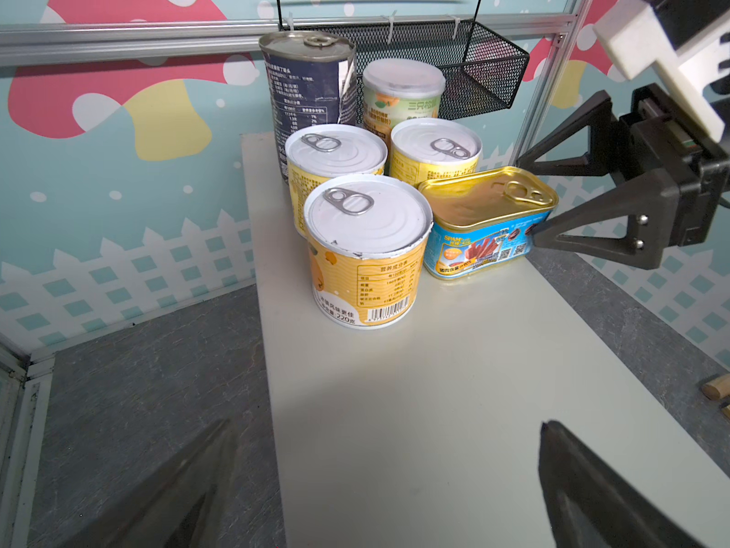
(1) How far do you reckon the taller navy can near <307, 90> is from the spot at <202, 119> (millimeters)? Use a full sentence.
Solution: A straight line from the taller navy can near <307, 90> to the spot at <202, 119> would be 347mm long.
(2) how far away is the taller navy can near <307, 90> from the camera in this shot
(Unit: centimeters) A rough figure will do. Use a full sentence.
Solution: In camera coordinates, the taller navy can near <307, 90> has a depth of 23cm.
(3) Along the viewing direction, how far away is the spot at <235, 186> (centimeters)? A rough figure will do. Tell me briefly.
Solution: Measured from the camera, the spot at <235, 186> is 58cm away.
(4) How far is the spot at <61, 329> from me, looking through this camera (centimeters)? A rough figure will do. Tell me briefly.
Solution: From the lens, the spot at <61, 329> is about 60cm away.
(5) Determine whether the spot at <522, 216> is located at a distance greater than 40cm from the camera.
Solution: No
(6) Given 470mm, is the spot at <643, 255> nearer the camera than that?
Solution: Yes
